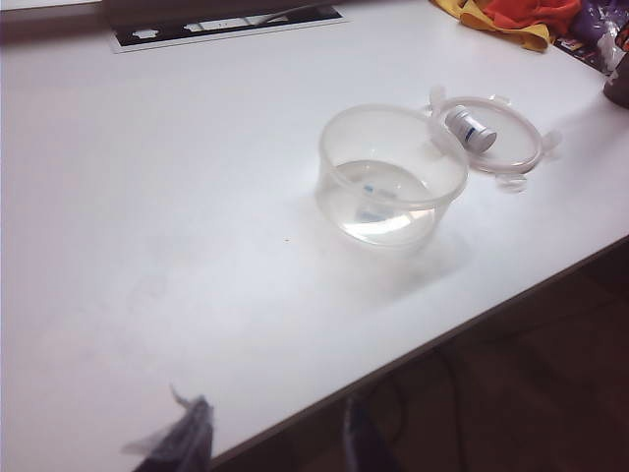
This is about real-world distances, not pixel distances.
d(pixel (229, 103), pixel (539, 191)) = 40.9 cm.
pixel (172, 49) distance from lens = 64.5 cm.
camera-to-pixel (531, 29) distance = 81.9 cm.
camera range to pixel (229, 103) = 58.3 cm.
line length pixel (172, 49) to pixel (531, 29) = 63.1 cm.
